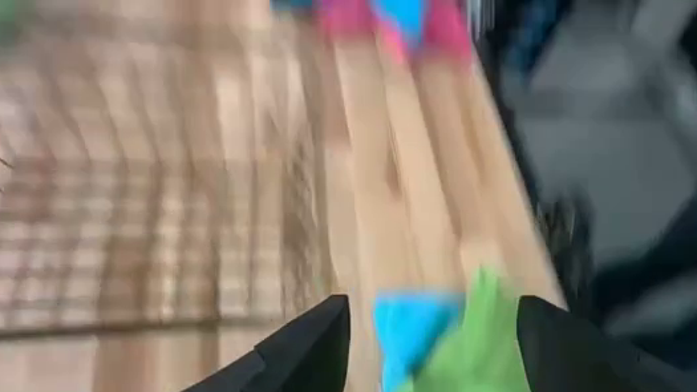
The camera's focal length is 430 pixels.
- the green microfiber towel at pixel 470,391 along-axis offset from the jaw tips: 17.8 centimeters.
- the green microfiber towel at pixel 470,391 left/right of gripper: Right.
